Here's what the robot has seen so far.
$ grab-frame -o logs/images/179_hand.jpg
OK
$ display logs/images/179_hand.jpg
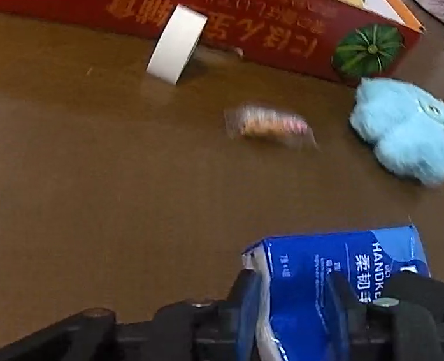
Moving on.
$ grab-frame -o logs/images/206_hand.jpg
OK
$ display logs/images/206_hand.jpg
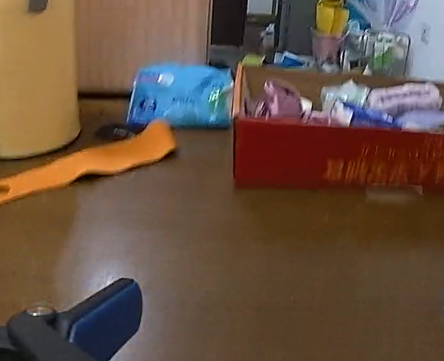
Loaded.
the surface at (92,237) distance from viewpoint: 37 centimeters
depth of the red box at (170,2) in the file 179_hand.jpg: 28 centimeters
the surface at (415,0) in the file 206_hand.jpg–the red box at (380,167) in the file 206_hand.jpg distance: 195 centimeters
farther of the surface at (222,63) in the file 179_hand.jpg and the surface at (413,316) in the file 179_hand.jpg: The surface at (222,63) in the file 179_hand.jpg
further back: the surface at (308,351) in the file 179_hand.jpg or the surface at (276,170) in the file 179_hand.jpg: The surface at (276,170) in the file 179_hand.jpg
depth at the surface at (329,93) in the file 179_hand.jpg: 35 centimeters
